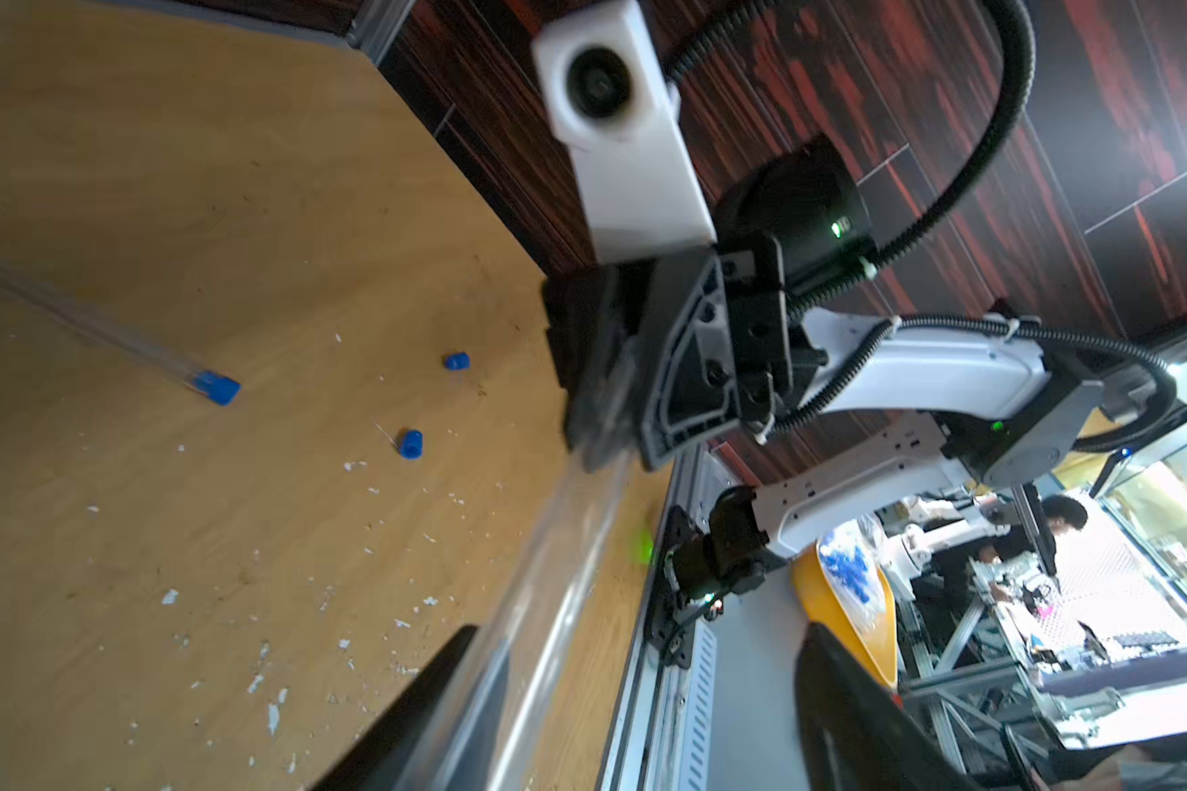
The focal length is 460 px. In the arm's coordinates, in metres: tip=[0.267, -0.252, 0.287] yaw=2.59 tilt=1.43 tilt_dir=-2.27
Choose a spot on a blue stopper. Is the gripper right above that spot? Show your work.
Blue stopper: pixel (213, 386)
Going straight down, the gripper lands: below the picture
Gap right in the picture ~ -0.132 m
Gap up in the picture ~ 0.190 m
Picture right, in the arm's axes = (cos(yaw), sin(yaw)) = (cos(2.59), sin(2.59)) = (-0.852, 0.524)
Picture up, in the arm's axes = (-sin(yaw), cos(yaw)) = (-0.524, -0.852)
Move = gap right * picture right + gap up * picture up = -0.132 * (-0.852, 0.524) + 0.190 * (-0.524, -0.852) = (0.013, -0.231) m
New position = tip + move = (0.267, -0.252) + (0.013, -0.231) = (0.280, -0.483) m
Distance to move = sqrt(0.013**2 + (-0.231)**2) = 0.231 m
Lined up (within 0.02 m)? 0.231 >= 0.02, so no
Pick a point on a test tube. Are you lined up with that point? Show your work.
Test tube: pixel (91, 318)
Going straight down, the gripper lands: below the picture
Gap right in the picture ~ -0.199 m
Gap up in the picture ~ 0.194 m
Picture right, in the arm's axes = (cos(yaw), sin(yaw)) = (cos(2.59), sin(2.59)) = (-0.852, 0.524)
Picture up, in the arm's axes = (-sin(yaw), cos(yaw)) = (-0.524, -0.852)
Move = gap right * picture right + gap up * picture up = -0.199 * (-0.852, 0.524) + 0.194 * (-0.524, -0.852) = (0.068, -0.270) m
New position = tip + move = (0.267, -0.252) + (0.068, -0.270) = (0.335, -0.522) m
Distance to move = sqrt(0.068**2 + (-0.270)**2) = 0.278 m
Lined up (within 0.02 m)? 0.278 >= 0.02, so no
